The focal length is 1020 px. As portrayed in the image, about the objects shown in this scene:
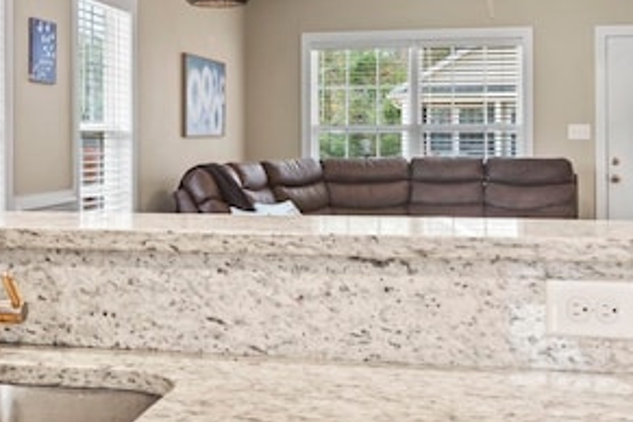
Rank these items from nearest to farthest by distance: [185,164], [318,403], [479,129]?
[318,403] < [185,164] < [479,129]

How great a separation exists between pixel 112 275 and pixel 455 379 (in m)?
0.52

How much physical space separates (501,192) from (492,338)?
6555 mm

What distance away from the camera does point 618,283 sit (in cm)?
146

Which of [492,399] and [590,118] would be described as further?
[590,118]

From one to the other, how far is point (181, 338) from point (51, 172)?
352 cm

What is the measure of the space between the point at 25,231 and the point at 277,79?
7.39 meters

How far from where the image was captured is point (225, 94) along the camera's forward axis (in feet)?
26.7

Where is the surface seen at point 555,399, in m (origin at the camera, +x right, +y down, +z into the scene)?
(0.29, 0.23, 1.33)

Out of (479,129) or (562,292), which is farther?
(479,129)

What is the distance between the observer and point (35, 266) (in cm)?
156

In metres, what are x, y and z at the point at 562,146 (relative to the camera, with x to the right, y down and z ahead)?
(1.95, -0.53, 8.46)

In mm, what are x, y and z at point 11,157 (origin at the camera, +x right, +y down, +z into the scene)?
(-1336, -229, 4384)

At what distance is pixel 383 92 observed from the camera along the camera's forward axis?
8.71m

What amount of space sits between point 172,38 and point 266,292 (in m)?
5.53

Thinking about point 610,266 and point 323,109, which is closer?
point 610,266

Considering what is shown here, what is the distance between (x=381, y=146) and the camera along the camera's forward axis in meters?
8.76

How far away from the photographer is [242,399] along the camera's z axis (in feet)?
4.22

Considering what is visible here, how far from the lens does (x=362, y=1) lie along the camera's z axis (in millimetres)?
8648

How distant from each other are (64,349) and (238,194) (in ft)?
15.5

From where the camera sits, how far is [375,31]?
8637 mm

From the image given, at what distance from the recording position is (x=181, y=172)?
7012 mm

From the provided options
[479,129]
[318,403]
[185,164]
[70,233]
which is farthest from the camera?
[479,129]
